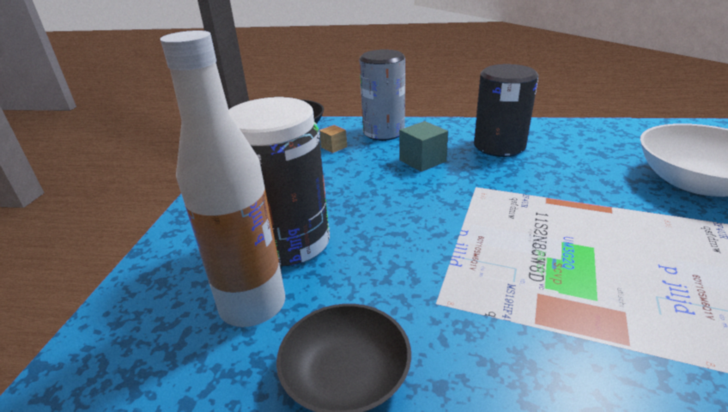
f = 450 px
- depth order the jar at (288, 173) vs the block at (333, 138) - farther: block
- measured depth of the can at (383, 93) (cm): 64
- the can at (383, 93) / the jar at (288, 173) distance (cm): 30
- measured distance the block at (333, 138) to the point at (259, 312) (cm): 33
